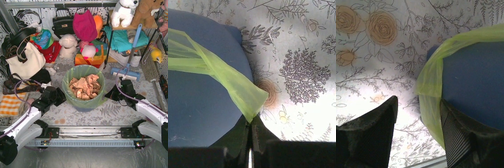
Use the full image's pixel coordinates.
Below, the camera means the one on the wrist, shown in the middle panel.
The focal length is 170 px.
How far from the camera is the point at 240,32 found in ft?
0.786

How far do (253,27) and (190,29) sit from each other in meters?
0.099

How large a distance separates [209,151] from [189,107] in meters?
0.104

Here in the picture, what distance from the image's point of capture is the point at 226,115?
6.20 inches

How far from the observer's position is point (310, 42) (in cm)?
18.1

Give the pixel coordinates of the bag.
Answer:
(240, 94)

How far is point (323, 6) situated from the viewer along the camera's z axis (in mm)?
167

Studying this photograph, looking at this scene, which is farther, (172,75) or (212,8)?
(212,8)

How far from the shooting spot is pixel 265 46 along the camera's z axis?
0.220 metres

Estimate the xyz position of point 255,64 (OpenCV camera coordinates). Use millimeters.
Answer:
(4, -26, 237)

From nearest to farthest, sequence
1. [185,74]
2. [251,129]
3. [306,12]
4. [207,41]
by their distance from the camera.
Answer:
[251,129], [185,74], [207,41], [306,12]

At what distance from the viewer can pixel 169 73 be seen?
0.120m

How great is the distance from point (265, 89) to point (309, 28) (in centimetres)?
9.3

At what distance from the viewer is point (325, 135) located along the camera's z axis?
18.7 centimetres

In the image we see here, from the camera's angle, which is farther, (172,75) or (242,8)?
(242,8)

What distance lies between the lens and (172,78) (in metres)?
0.121

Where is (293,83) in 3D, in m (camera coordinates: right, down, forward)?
(0.048, 0.000, 0.203)

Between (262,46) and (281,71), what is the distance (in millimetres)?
40
